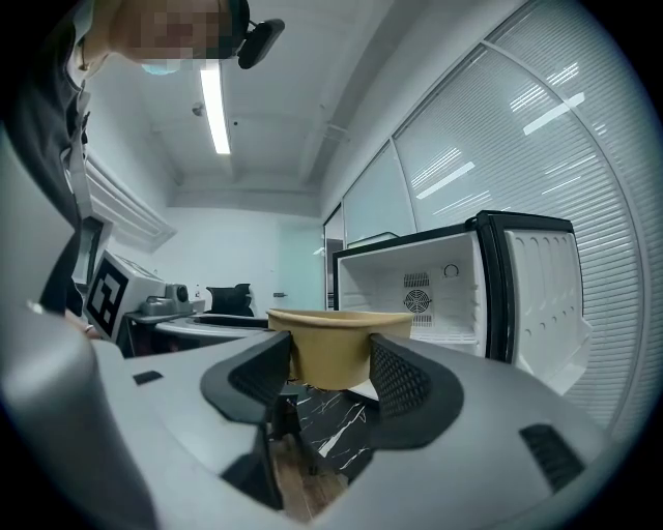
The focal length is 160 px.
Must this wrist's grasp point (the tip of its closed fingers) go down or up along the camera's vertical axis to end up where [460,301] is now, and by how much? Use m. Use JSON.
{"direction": "down", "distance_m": 0.078}

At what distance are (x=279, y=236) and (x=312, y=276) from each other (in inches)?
35.13

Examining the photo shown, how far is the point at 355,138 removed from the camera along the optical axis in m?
1.69

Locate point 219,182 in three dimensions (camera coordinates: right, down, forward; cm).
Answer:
(-206.7, -142.8, 232.5)

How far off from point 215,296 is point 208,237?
201.4 centimetres

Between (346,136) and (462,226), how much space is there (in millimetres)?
2396

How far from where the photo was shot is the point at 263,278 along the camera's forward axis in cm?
233.7

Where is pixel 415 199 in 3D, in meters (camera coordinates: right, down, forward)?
(0.590, -0.433, 0.985)

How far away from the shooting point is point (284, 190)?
277.1 cm

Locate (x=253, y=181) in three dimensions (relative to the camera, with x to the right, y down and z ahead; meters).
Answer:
(-1.479, -1.485, 2.577)

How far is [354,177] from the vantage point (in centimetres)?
176.0

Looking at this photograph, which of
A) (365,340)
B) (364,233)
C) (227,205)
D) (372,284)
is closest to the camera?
(365,340)

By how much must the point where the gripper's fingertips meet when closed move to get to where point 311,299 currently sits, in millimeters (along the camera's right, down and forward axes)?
(-340, 599, 2443)

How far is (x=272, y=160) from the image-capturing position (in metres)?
2.41

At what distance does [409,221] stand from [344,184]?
50.82 inches

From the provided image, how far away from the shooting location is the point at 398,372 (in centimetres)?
6.2

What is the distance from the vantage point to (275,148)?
2.15m

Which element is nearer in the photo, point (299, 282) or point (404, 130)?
point (404, 130)

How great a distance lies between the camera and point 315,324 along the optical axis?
0.299 ft

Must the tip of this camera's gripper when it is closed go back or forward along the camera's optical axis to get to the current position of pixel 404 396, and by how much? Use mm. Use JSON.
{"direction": "back", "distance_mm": 52}

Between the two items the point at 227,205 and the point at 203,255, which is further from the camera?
the point at 227,205

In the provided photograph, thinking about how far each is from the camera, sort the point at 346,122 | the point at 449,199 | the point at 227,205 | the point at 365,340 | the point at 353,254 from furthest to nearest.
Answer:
the point at 227,205 > the point at 346,122 > the point at 449,199 > the point at 353,254 > the point at 365,340

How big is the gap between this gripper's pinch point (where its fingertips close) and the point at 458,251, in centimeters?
41.6

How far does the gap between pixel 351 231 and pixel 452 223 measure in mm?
1214

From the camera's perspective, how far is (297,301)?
2.46m

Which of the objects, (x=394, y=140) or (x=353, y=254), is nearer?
(x=353, y=254)

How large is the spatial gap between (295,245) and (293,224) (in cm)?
40.9
